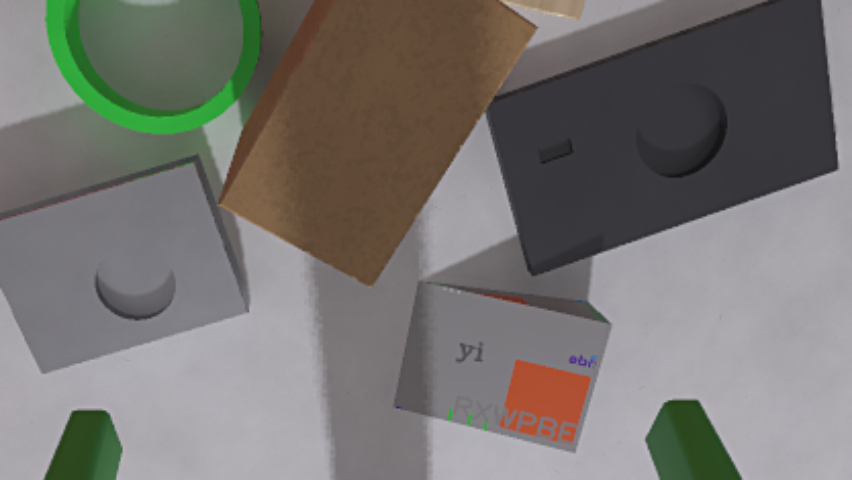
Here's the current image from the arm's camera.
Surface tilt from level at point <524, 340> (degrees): 18
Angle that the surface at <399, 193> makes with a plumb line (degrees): 90
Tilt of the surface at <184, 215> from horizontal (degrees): 0
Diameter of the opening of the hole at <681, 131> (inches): 2
